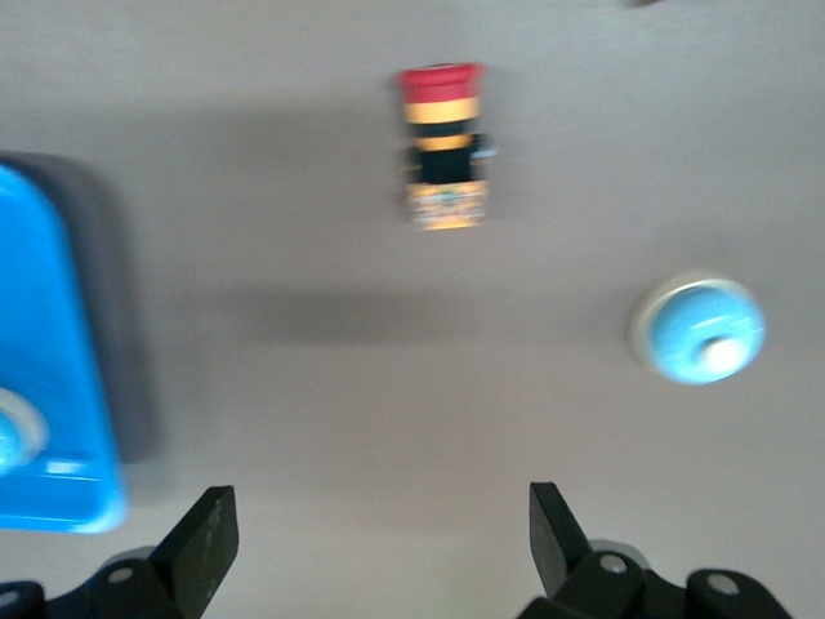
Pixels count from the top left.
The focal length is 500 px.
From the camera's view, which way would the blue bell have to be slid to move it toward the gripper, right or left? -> left
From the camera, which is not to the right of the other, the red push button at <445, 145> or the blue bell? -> the red push button
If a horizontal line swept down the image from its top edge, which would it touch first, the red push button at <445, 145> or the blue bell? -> the red push button
